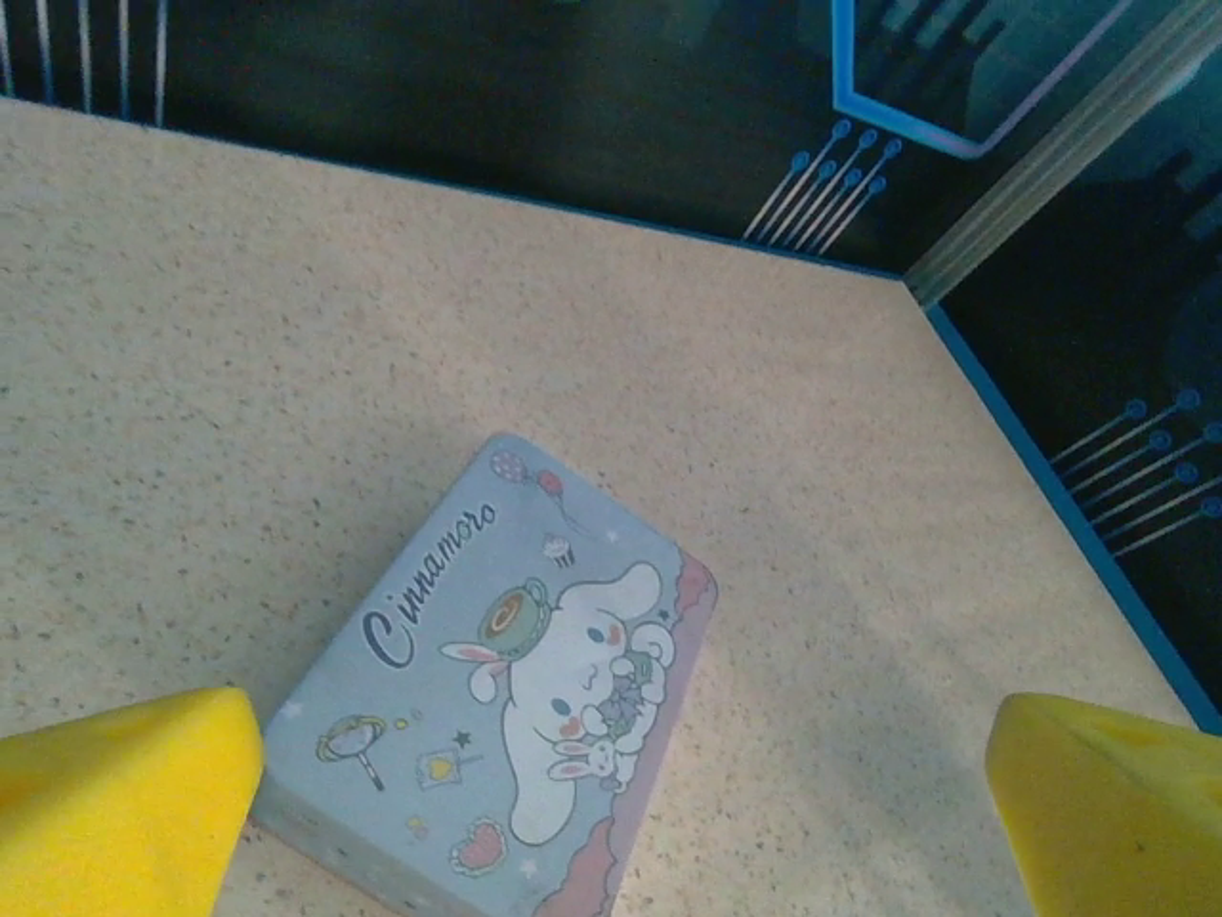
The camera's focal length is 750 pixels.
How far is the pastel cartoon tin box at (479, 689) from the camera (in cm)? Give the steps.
Actual size: about 12.7 cm
Edge pixels: (357, 607), (645, 802)
Size in the image = sqrt((645 - 357)^2 + (802 - 607)^2) = 348 px
Depth = focal length * actual size / size in the image = 750 * 12.7 / 348 = 27.4 cm
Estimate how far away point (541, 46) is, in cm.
51.5
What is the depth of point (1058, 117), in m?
0.740
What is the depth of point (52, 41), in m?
0.418
